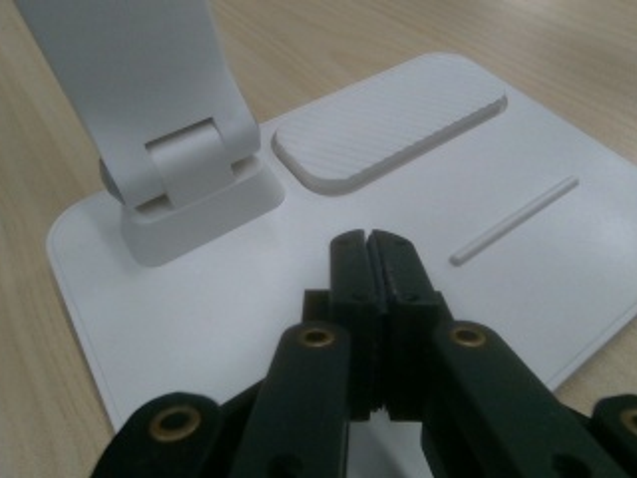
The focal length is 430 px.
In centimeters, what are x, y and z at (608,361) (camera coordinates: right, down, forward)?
(7.9, 3.3, 11.5)

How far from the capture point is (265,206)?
0.419 ft

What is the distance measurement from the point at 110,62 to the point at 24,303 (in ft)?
0.274

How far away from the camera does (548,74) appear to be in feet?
0.668

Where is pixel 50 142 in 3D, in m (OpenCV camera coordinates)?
(-0.111, -0.040, 0.182)

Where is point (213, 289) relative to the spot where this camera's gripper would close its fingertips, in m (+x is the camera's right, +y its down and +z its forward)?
(-0.039, 0.007, 0.002)

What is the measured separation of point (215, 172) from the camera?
11.3 cm

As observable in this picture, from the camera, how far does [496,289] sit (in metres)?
0.113

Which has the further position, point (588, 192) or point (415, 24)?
point (415, 24)

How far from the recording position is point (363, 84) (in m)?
0.162

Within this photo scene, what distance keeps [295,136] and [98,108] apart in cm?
6.4

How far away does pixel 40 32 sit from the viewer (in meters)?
0.085

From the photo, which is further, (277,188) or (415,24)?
(415,24)

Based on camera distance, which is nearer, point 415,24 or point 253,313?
point 253,313

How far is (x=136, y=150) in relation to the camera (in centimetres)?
10.1

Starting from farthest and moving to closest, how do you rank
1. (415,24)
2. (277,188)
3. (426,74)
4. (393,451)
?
(415,24), (426,74), (277,188), (393,451)

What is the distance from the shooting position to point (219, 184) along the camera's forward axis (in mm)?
115

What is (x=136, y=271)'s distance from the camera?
0.118 m

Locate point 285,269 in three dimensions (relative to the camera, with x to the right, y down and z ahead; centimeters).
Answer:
(-0.9, 0.8, 11.7)

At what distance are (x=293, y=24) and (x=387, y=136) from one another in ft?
0.444

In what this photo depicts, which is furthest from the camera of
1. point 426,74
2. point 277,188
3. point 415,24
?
point 415,24

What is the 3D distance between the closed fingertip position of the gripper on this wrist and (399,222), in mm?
22

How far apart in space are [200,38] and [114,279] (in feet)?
0.214

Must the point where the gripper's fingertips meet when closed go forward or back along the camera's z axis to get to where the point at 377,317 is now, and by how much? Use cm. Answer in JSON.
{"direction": "back", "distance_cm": 3.9}

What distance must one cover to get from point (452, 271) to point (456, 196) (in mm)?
28

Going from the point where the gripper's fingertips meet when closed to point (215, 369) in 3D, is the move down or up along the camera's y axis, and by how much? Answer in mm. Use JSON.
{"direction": "down", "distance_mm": 24}

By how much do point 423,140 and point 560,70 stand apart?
0.377 feet
